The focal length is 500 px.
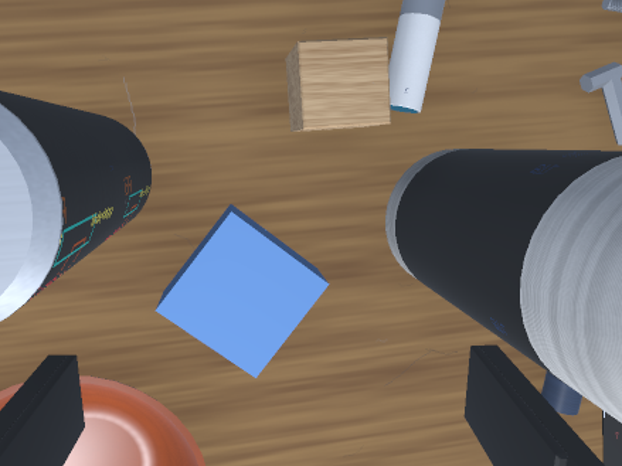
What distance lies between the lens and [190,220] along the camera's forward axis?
0.762 feet

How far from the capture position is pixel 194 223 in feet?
0.76

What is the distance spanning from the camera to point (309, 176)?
0.24 m

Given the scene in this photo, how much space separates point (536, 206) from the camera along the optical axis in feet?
0.45

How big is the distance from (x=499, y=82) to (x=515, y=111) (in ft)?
0.05

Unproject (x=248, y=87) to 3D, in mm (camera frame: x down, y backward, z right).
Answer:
(-67, -226, -28)

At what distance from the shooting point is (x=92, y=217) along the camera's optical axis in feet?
0.41

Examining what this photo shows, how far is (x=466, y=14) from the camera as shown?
9.33 inches

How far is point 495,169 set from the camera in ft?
0.57

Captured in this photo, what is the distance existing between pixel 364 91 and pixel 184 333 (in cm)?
14.0

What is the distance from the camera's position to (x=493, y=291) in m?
0.15

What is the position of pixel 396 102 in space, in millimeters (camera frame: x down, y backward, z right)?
(-58, -222, 37)
